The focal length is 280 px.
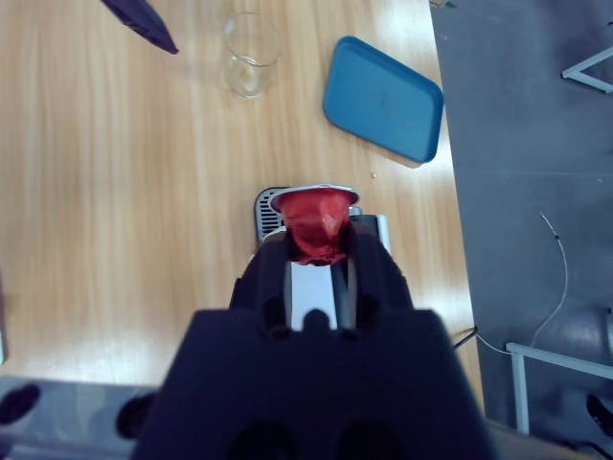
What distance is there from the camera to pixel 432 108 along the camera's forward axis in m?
0.550

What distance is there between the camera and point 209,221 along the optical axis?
387 millimetres

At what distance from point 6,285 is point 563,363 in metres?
1.971

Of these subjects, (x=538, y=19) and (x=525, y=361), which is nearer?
(x=525, y=361)

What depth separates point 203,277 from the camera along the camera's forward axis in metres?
0.379

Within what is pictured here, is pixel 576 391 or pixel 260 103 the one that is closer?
pixel 260 103

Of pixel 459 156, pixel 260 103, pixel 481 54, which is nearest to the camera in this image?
pixel 260 103

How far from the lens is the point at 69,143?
33.5 centimetres

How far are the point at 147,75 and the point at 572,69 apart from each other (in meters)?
2.850

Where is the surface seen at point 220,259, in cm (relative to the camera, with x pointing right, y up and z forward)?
(-12.8, -2.1, 38.9)

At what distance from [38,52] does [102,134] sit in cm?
12.5

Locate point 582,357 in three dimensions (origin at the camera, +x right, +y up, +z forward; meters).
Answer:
(1.858, -0.792, 1.914)

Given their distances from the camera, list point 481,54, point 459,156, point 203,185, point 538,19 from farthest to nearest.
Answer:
point 538,19
point 481,54
point 459,156
point 203,185

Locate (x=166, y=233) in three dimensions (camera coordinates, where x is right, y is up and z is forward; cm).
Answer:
(-19.1, 1.3, 36.6)

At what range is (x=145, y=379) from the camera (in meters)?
0.345

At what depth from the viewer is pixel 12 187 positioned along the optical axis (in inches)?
12.24

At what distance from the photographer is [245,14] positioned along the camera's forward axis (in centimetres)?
43.0

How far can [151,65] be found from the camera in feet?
1.234

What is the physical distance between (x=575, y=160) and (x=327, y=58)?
2.489 meters

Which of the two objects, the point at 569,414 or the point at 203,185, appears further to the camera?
the point at 569,414

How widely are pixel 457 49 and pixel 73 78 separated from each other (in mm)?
2025

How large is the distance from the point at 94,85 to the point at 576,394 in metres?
2.829

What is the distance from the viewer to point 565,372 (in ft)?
6.013
